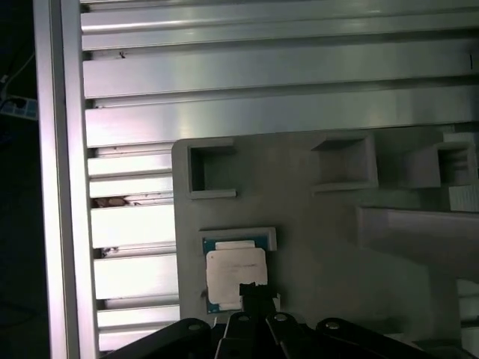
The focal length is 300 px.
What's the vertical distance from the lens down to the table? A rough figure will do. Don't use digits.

Two hundred thirty-four millimetres.

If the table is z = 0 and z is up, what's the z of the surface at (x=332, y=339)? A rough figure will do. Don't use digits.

One hundred twenty-nine millimetres.

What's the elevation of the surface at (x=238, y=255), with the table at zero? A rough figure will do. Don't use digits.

Eighteen millimetres.

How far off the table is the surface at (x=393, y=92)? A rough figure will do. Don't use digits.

Zero millimetres.

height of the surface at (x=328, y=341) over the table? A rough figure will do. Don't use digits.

One hundred twenty-seven millimetres.

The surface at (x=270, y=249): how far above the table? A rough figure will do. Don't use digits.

Sixteen millimetres.

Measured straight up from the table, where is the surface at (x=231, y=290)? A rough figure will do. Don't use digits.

Eighteen millimetres.

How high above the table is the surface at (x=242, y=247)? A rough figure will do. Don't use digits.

Seventeen millimetres.

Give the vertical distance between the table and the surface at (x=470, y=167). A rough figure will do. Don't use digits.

Forty-one millimetres.

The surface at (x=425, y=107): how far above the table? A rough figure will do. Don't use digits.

Zero millimetres.

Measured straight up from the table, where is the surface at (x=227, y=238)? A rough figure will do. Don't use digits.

Sixteen millimetres.

